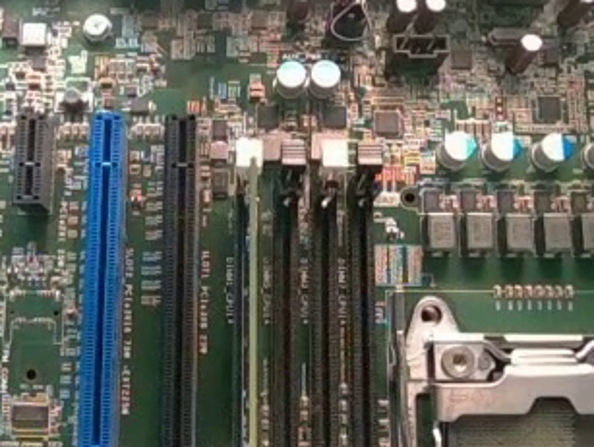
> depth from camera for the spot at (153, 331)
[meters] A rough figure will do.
0.20 meters.
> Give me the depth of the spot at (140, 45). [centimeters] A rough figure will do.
22 centimeters.
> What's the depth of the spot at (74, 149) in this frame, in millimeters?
211 millimeters.
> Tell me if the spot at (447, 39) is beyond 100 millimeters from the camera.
Yes.
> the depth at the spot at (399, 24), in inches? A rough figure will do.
9 inches.
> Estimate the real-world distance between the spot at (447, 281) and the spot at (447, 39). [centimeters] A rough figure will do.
7 centimeters.
